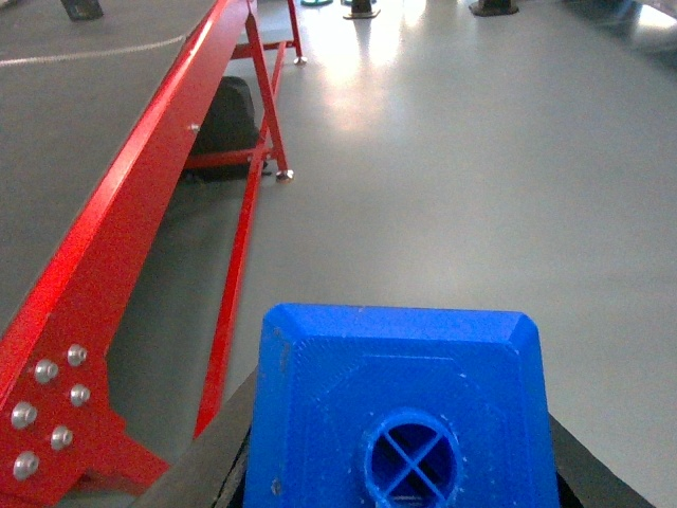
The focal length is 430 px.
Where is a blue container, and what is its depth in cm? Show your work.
Location: (388, 407)
Opposite edges: (255, 406), (546, 406)
Size in pixels = 546 − 255 = 291 px
Physical size ≈ 4.5 cm
Distance from the camera = focal length × physical size ÷ size in pixels = 430 × 4.5 ÷ 291 = 6.6 cm
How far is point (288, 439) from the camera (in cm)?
6.1
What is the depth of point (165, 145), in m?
0.688
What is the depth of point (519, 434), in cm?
6.1
